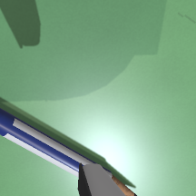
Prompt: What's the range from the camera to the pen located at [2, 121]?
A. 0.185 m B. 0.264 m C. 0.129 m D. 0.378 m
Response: C

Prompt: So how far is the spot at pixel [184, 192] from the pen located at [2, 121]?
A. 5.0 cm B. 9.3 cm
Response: B

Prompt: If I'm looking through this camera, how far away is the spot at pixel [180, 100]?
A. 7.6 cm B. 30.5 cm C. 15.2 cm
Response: C

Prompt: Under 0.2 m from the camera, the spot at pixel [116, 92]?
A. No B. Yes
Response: B

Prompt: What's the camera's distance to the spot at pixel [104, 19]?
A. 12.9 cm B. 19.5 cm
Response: A

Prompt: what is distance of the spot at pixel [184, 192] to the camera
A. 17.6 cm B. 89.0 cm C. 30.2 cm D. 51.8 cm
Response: A

